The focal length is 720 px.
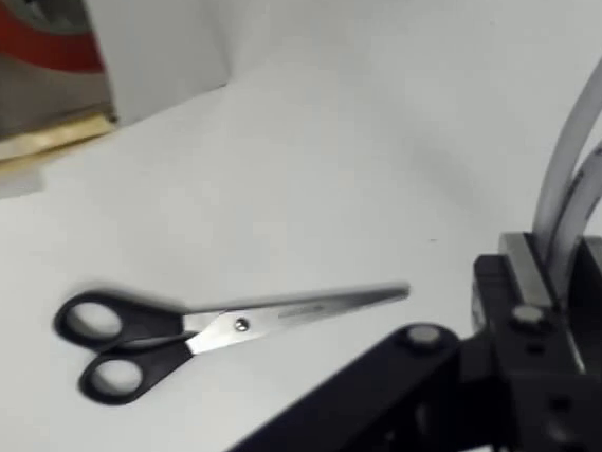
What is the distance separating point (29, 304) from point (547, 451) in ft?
0.927

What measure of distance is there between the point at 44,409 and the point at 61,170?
111 millimetres

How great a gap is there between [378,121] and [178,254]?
0.327 ft

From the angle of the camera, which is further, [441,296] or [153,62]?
[441,296]

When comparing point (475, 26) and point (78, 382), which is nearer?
point (475, 26)

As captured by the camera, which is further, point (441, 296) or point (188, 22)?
point (441, 296)

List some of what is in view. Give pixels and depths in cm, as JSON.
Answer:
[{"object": "scissors", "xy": [231, 324], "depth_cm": 31.0}]

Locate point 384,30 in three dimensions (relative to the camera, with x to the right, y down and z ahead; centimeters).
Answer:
(3.1, -7.2, 26.1)

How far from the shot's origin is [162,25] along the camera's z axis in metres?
0.223

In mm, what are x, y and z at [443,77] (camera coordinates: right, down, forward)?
(53, -55, 262)

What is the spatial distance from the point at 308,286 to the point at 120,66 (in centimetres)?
13.8

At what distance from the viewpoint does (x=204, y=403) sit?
32.8 centimetres

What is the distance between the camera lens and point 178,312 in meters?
0.315

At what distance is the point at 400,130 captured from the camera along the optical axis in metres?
0.272

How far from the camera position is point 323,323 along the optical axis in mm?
305

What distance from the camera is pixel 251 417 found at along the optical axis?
32.7 cm

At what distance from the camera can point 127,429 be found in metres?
0.340

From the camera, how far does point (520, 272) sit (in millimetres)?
145
